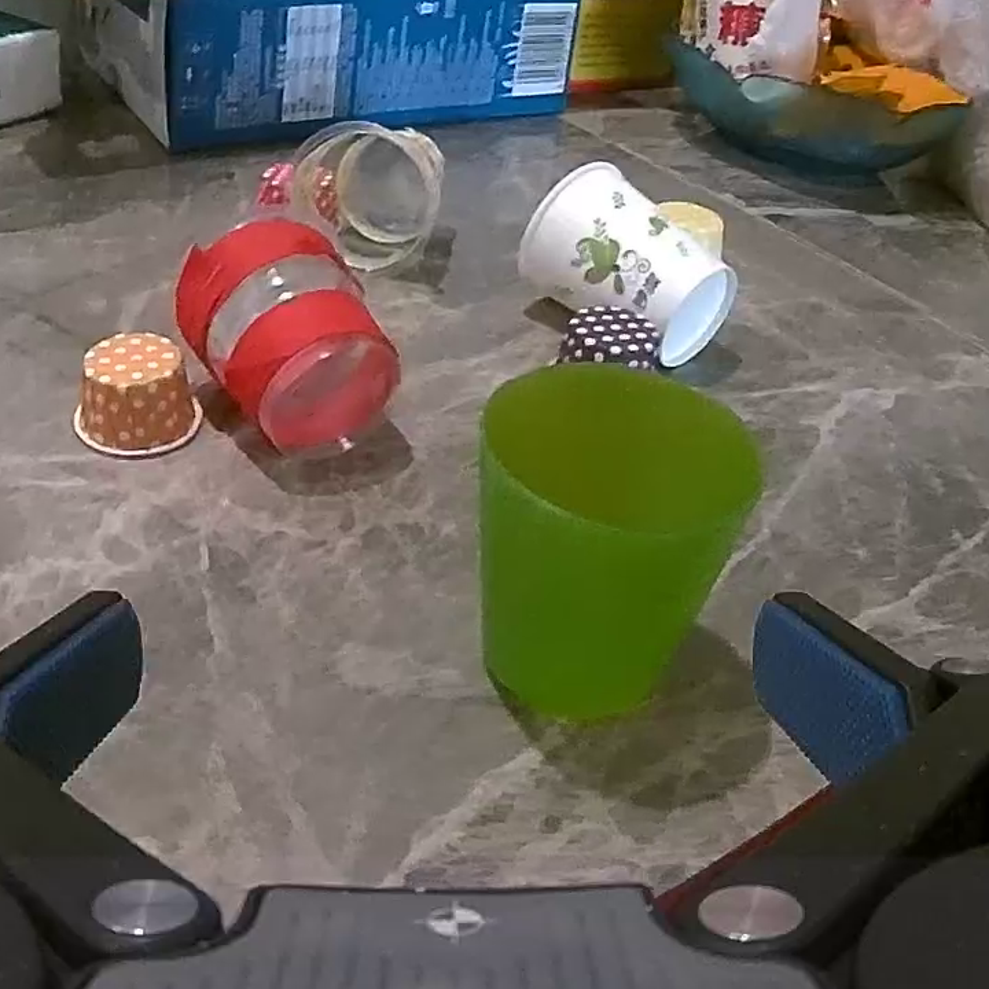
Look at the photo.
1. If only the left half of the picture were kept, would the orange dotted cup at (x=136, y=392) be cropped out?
no
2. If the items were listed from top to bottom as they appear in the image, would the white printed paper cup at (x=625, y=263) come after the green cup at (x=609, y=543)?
no
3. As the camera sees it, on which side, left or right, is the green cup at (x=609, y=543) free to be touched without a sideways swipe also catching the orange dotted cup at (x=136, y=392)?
right
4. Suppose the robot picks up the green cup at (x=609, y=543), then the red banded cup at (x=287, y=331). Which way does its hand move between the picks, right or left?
left
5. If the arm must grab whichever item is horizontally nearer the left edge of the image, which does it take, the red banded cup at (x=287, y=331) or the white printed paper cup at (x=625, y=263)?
the red banded cup
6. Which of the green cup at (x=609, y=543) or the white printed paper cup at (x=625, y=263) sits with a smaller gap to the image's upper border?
the white printed paper cup
